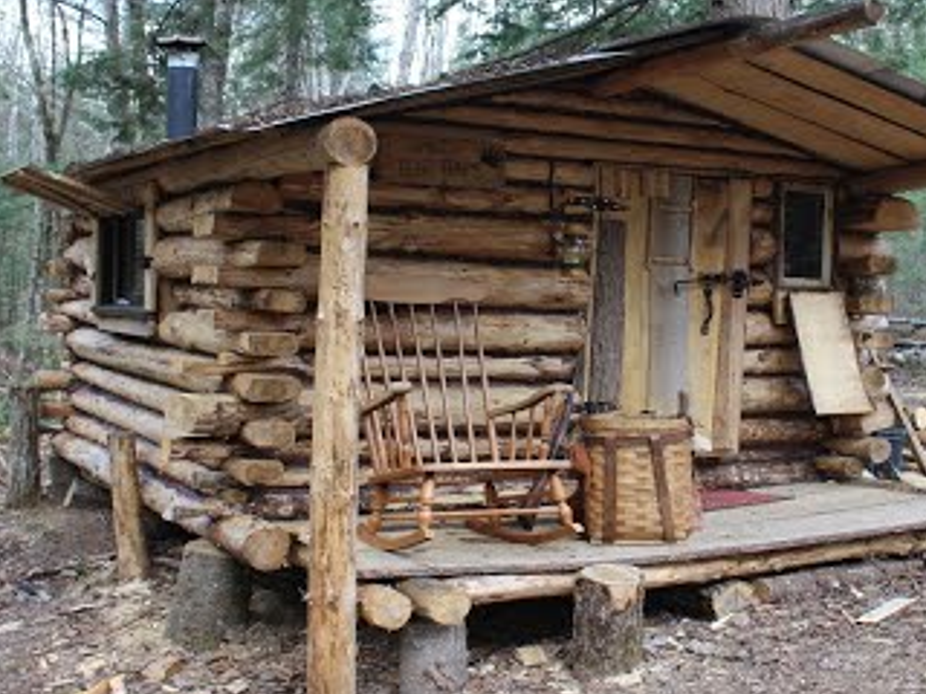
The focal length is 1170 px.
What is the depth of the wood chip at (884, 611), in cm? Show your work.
Edge pixels: (854, 622), (916, 598)
Physical size ≈ 37.0 cm
Size in the image = √((916 − 854)² + (622 − 598)²) = 66 px
Distance from the camera = focal length × physical size / size in the image = 1170 × 37.0 / 66 = 655.9 cm
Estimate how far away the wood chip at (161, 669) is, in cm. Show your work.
Edge pixels: (143, 678), (185, 660)
Physical size ≈ 24.2 cm
Size in the image = √((185 − 143)² + (678 − 660)²) = 46 px
Distance from the camera = focal length × physical size / size in the image = 1170 × 24.2 / 46 = 615.5 cm
